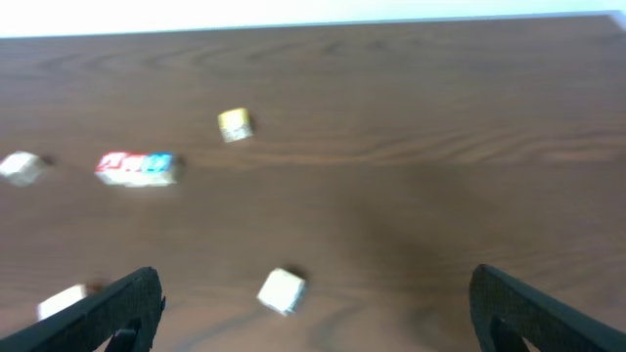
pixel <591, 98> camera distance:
46.5 centimeters
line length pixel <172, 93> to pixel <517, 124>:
53.4 centimeters
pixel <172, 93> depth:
52.8 centimeters
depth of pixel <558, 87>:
48.1 centimeters
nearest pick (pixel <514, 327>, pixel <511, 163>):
Pixel <514, 327>
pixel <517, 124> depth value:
44.5 centimeters
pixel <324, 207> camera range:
38.9 centimeters
